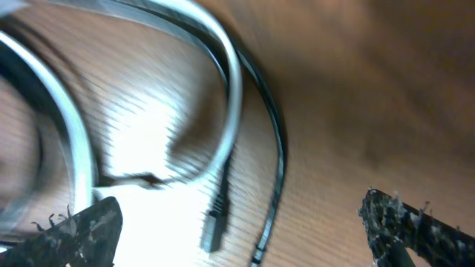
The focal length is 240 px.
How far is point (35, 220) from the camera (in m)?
0.139
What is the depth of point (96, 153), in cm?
12.4
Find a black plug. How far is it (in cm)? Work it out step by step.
Position in the image: (215, 227)
Edge pixels: (205, 221), (226, 225)
Apparent span = sqrt((226 - 205)^2 + (225 - 221)^2) = 21 px
True span ≈ 1.2 cm
Depth = focal length * true span / apparent span = 240 * 1.2 / 21 = 13.7 cm
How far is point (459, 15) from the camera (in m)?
0.096
